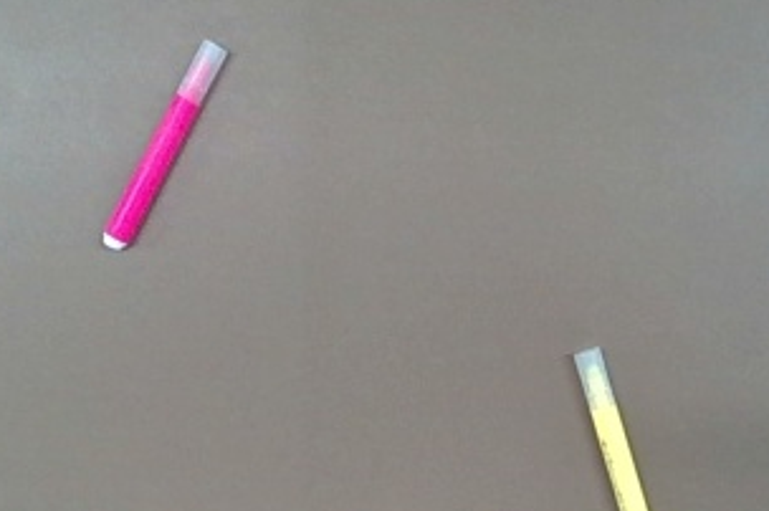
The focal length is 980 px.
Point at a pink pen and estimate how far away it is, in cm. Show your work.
Position in the image: (183, 112)
Opposite edges: (112, 249), (217, 44)
Size in pixels = √((217 − 112)² + (249 − 44)²) = 230 px
Physical size ≈ 13.4 cm
Depth = focal length × physical size ÷ size in pixels = 980 × 13.4 ÷ 230 = 57.1 cm
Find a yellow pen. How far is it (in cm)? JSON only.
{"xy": [593, 370], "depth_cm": 57.6}
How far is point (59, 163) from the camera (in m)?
0.585
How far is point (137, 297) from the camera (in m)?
0.593
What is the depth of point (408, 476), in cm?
59.8
